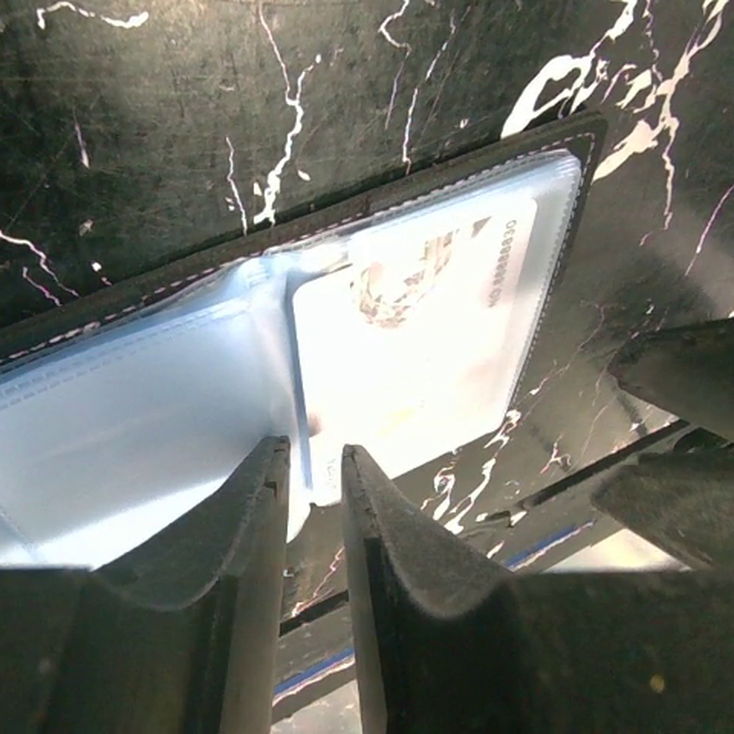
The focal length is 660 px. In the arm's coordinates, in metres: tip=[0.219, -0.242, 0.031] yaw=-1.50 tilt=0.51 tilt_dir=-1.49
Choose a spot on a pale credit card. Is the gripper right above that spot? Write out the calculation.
Pale credit card: pixel (407, 355)
Going straight down, the gripper lands at: (296, 429)
Gap right in the picture ≈ 0.030 m
Gap up in the picture ≈ 0.010 m
Picture right, in the arm's axes = (cos(yaw), sin(yaw)) = (cos(-1.50), sin(-1.50)) = (0.071, -0.997)
Picture up, in the arm's axes = (-sin(yaw), cos(yaw)) = (0.997, 0.071)
Move = gap right × picture right + gap up × picture up = 0.030 × (0.071, -0.997) + 0.010 × (0.997, 0.071) = (0.012, -0.029) m
New position = tip + move = (0.219, -0.242) + (0.012, -0.029) = (0.231, -0.271) m
Distance to move = √(0.012² + (-0.029)²) = 0.031 m
Lined up (within 0.02 m)? 0.031 ≥ 0.02, so no
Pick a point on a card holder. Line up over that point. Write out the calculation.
Card holder: pixel (38, 457)
Going straight down, the gripper lands at: (296, 429)
Gap right in the picture ≈ -0.051 m
Gap up in the picture ≈ 0.026 m (as if seen from straight overhead; perspective puts the point's pixel below the landing spot)
Picture right, in the arm's axes = (cos(yaw), sin(yaw)) = (cos(-1.50), sin(-1.50)) = (0.071, -0.997)
Picture up, in the arm's axes = (-sin(yaw), cos(yaw)) = (0.997, 0.071)
Move = gap right × picture right + gap up × picture up = -0.051 × (0.071, -0.997) + 0.026 × (0.997, 0.071) = (0.022, 0.053) m
New position = tip + move = (0.219, -0.242) + (0.022, 0.053) = (0.241, -0.189) m
Distance to move = √(0.022² + 0.053²) = 0.057 m
Lined up before the move (within 0.02 m)? 0.057 ≥ 0.02, so no
